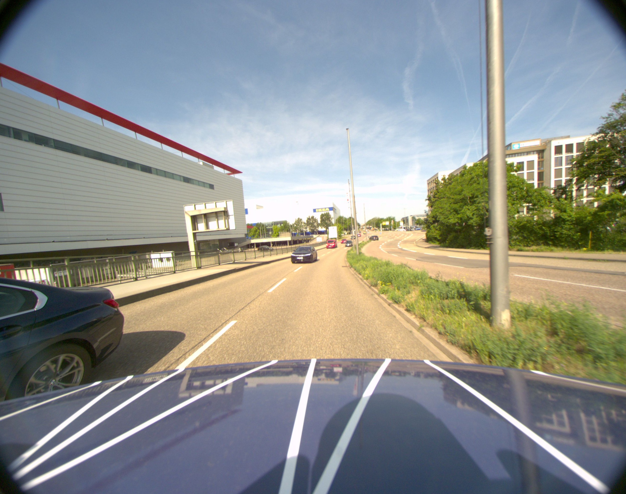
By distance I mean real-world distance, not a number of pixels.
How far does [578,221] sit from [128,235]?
63.9m

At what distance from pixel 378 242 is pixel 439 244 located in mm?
19228

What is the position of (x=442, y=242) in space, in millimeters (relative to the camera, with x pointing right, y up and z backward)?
(25572, 1428, -43789)

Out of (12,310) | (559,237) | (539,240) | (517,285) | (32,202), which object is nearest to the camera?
(12,310)

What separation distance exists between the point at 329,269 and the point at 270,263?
23.1ft

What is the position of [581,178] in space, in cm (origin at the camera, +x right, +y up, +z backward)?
(3562, 937, -2924)

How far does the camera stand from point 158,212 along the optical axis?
51.0 metres

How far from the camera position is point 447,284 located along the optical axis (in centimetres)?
731

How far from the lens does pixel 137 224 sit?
151 feet

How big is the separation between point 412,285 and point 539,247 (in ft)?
65.0

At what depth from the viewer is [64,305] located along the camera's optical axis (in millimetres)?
2337

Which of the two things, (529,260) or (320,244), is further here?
(320,244)

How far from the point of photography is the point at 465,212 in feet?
91.1

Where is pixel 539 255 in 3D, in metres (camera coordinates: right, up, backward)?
(16.38, -0.47, -15.98)

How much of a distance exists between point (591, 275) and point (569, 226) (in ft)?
42.5

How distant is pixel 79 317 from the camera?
2.44m

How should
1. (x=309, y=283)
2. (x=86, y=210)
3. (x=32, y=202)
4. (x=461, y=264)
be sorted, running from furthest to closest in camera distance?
1. (x=86, y=210)
2. (x=32, y=202)
3. (x=461, y=264)
4. (x=309, y=283)

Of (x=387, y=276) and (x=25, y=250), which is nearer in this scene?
(x=387, y=276)

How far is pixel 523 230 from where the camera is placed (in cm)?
2037

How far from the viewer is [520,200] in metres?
33.5

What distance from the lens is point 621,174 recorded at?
918 inches

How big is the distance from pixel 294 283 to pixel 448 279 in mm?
6212

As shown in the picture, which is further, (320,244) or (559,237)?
(320,244)
